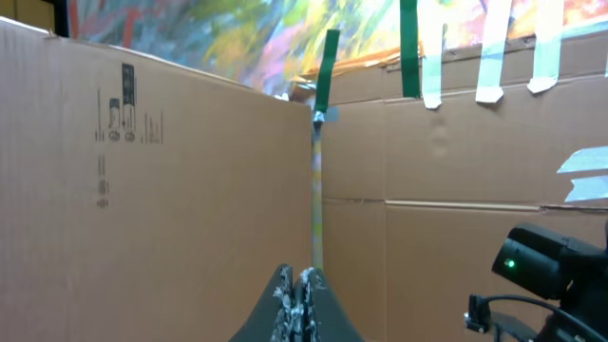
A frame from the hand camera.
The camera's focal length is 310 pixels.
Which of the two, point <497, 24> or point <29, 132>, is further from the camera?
Point <497, 24>, I'd say.
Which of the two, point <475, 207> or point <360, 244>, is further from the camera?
Point <360, 244>, I'd say.
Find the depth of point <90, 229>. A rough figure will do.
Close to 441 mm.
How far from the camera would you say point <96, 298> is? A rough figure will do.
Maybe 447 mm.
